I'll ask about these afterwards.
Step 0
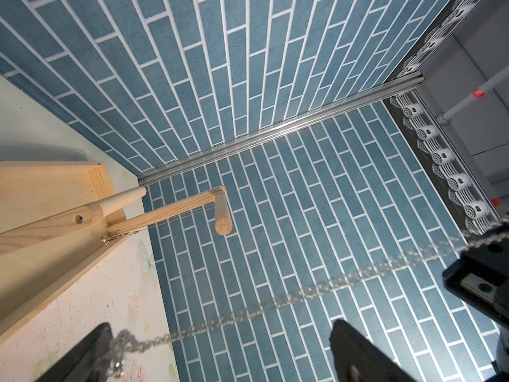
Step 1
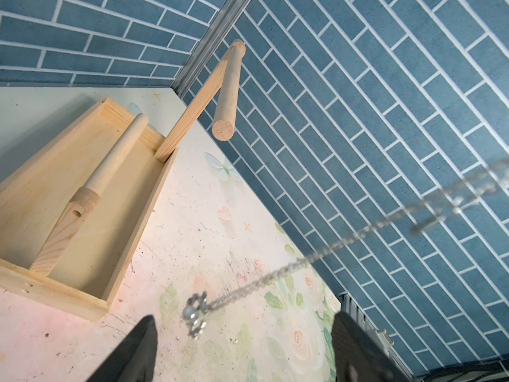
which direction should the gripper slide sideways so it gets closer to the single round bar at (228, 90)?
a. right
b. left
b.
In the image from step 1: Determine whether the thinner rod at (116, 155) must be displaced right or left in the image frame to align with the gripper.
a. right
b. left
a.
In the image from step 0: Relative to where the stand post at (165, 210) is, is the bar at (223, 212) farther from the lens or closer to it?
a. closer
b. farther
a.
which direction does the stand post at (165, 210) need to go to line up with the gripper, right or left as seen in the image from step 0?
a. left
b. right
b.
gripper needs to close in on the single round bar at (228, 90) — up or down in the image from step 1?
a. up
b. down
a.
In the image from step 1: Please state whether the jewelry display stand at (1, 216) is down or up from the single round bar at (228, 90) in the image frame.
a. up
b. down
b.
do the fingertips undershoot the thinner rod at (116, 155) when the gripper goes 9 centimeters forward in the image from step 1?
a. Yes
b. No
a.
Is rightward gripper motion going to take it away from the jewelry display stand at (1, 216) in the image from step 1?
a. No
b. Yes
b.
